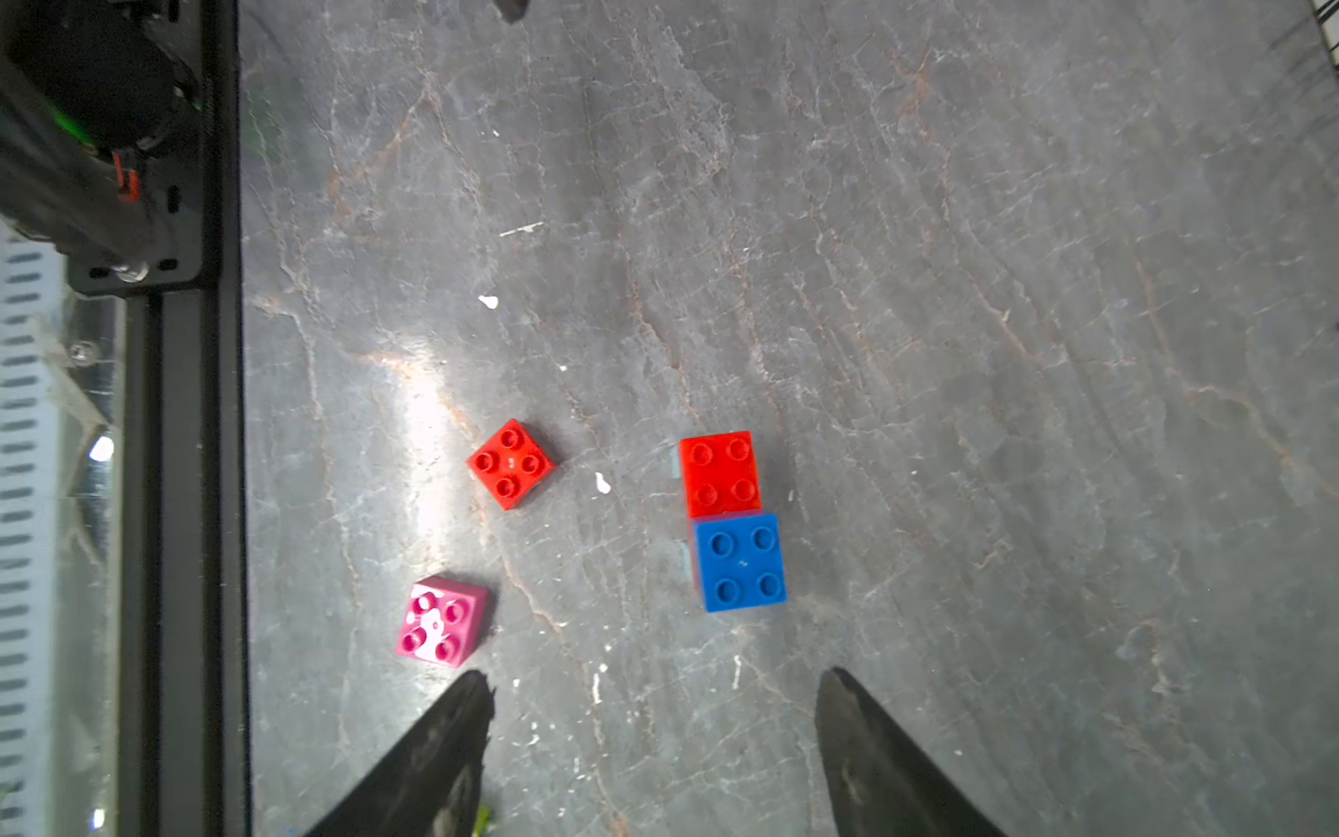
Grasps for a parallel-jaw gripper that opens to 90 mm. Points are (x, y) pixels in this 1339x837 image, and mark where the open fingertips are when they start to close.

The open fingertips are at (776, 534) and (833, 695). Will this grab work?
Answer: No

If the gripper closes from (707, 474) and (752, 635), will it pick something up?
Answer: Yes

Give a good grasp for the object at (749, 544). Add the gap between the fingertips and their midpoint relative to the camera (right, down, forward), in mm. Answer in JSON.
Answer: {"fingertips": [[667, 564], [788, 543]], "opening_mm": 54, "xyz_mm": [31, 56, 204]}

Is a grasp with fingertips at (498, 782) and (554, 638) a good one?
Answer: No

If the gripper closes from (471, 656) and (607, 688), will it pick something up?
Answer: No

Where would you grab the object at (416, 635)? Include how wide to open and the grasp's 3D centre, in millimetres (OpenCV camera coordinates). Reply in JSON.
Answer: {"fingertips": [[397, 605], [500, 628]], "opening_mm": 54, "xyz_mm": [-106, 95, 240]}

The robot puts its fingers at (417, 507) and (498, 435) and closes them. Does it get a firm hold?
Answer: No

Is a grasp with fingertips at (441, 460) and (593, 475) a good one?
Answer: Yes

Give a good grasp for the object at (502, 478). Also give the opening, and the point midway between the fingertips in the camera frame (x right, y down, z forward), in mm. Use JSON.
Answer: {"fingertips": [[477, 502], [557, 430]], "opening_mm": 54, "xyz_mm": [-75, 24, 251]}

